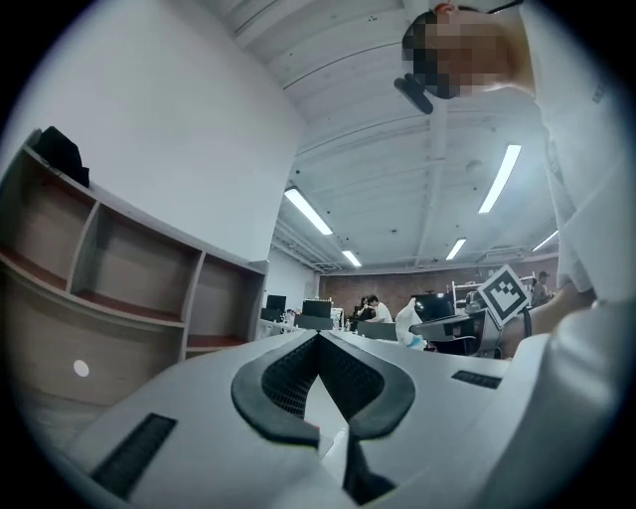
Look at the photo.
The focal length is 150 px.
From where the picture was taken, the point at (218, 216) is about 517 millimetres away.
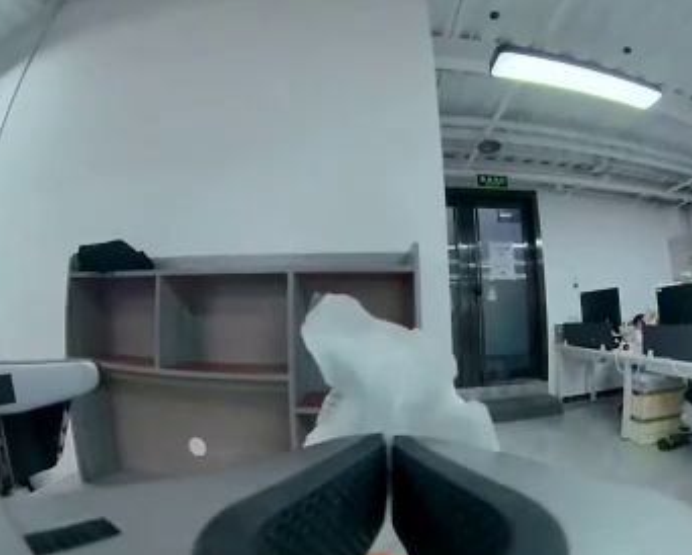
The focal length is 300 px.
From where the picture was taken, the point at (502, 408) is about 2776 millimetres away.
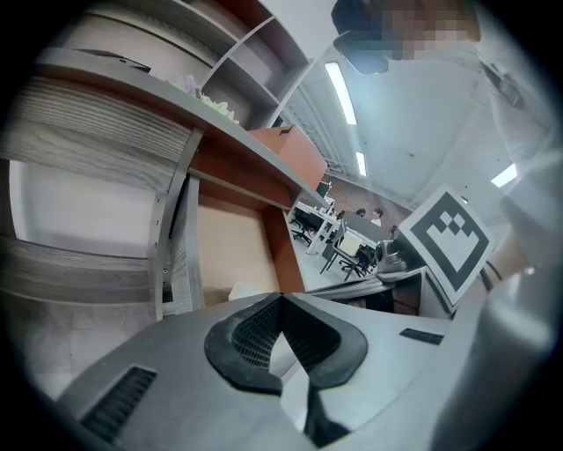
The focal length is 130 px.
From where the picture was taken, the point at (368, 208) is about 4126 millimetres away.
